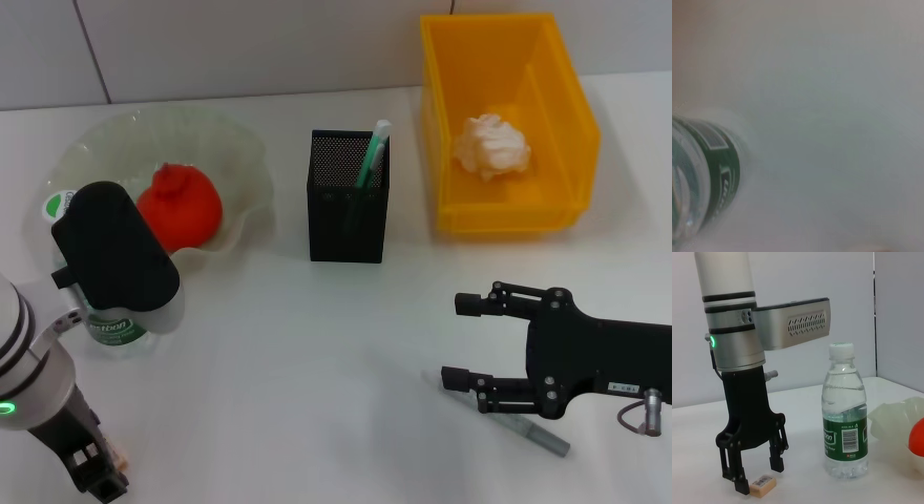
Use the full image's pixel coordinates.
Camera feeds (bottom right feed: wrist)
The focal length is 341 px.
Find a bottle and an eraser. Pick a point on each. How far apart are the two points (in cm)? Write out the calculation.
Bottle: pixel (845, 412), depth ≈ 43.1 cm
Eraser: pixel (763, 485), depth ≈ 43.3 cm
Gap across the image ≈ 13.7 cm
Depth gap = 43.3 − 43.1 = 0.2 cm
Straight-line distance = √(gap across the image² + depth gap²) = √(13.7² + 0.2²) = 13.7 cm
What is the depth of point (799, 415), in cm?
71.3
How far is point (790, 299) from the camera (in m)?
0.879
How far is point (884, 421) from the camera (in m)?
0.534
